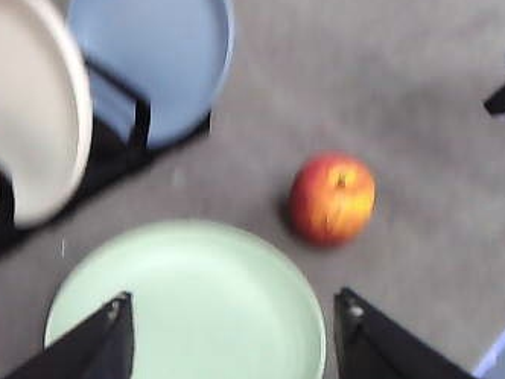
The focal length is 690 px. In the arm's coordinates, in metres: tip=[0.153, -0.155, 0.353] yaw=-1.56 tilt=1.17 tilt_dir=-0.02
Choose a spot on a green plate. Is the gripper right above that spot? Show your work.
Green plate: pixel (228, 363)
Going straight down, the gripper lands: below the picture
Offset right in the picture ≈ 0.019 m
Offset up in the picture ≈ 0.192 m
Picture right, in the arm's axes = (cos(yaw), sin(yaw)) = (cos(-1.56), sin(-1.56)) = (0.011, -1.000)
Picture up, in the arm's axes = (-sin(yaw), cos(yaw)) = (1.000, 0.011)
Move = offset right * picture right + offset up * picture up = 0.019 * (0.011, -1.000) + 0.192 * (1.000, 0.011) = (0.192, -0.017) m
Goal = tip + move = (0.153, -0.155) + (0.192, -0.017) = (0.345, -0.172) m
Distance to move = sqrt(0.192^2 + (-0.017)^2) = 0.193 m
Lined up (within 0.02 m)? 0.193 >= 0.02, so no
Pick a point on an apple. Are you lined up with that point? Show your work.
Apple: pixel (333, 189)
Going straight down, the gripper lands: below the picture
Offset right in the picture ≈ 0.100 m
Offset up in the picture ≈ 0.315 m
Picture right, in the arm's axes = (cos(yaw), sin(yaw)) = (cos(-1.56), sin(-1.56)) = (0.011, -1.000)
Picture up, in the arm's axes = (-sin(yaw), cos(yaw)) = (1.000, 0.011)
Move = offset right * picture right + offset up * picture up = 0.100 * (0.011, -1.000) + 0.315 * (1.000, 0.011) = (0.316, -0.097) m
Goal = tip + move = (0.153, -0.155) + (0.316, -0.097) = (0.469, -0.252) m
Distance to move = sqrt(0.316^2 + (-0.097)^2) = 0.331 m
Lined up (within 0.02 m)? 0.331 >= 0.02, so no
